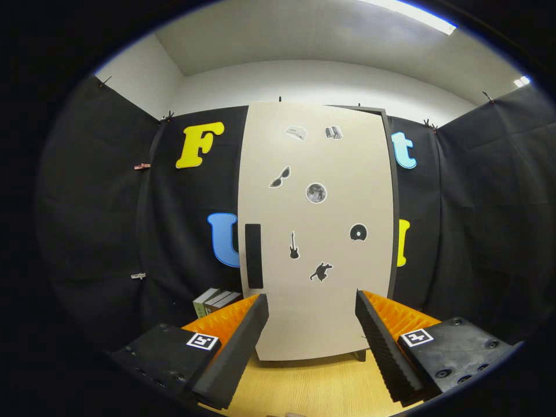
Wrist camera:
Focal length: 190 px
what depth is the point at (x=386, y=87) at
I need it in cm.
95.5
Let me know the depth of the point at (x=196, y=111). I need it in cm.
96.7
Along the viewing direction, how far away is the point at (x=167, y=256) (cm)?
85.7
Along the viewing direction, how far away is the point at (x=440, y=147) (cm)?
86.1
